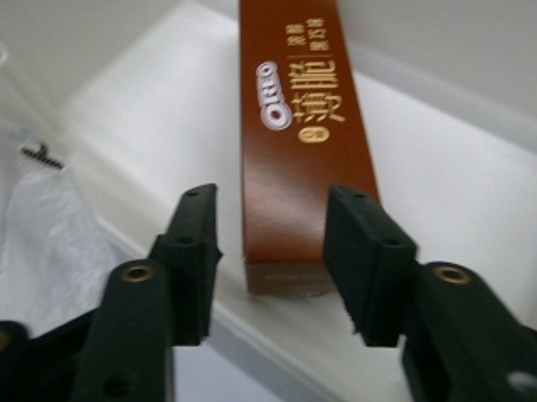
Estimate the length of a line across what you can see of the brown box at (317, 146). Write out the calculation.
True span: about 5.3 cm
Endpoints: (243, 148), (366, 146)
Span in pixels = sqrt((366 - 243)^2 + (148 - 146)^2) = 123 px
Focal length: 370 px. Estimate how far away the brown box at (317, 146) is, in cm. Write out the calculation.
Distance = focal length * true span / span in pixels = 370 * 5.3 / 123 = 15.9 cm
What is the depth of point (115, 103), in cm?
23.6
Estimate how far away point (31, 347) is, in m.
0.058
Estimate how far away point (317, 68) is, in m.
0.179
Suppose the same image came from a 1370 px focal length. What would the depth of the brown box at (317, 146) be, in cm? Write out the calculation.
Distance = focal length * true span / span in pixels = 1370 * 5.3 / 123 = 59.0 cm
